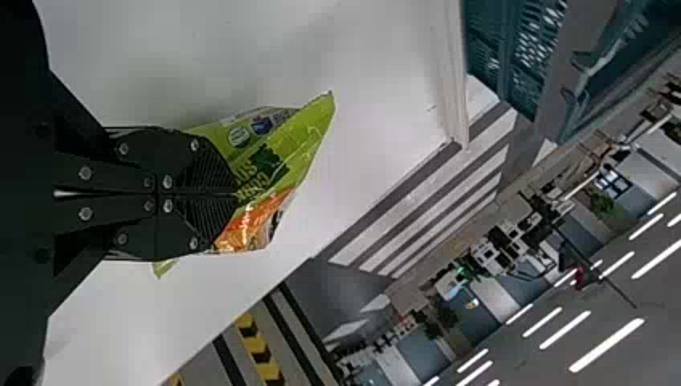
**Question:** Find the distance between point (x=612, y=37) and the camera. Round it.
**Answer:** Around 23 cm.

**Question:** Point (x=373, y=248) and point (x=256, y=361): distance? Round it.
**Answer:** Just about 189 cm.

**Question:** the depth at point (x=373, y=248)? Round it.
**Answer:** Its depth is about 384 cm.

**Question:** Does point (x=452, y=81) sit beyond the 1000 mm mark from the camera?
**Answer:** No

